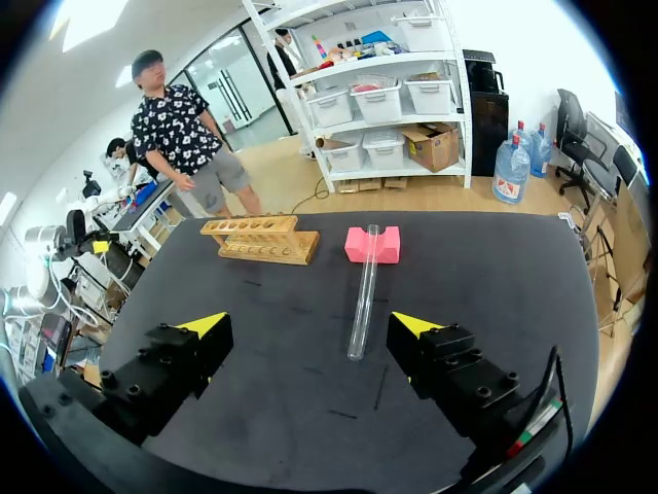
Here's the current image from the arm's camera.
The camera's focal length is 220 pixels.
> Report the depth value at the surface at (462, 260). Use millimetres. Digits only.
273
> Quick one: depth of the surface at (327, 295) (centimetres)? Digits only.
32.2
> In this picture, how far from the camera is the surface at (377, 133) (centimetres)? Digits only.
147.7
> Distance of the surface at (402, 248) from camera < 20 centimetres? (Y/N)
N.
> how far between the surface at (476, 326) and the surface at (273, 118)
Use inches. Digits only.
159.3
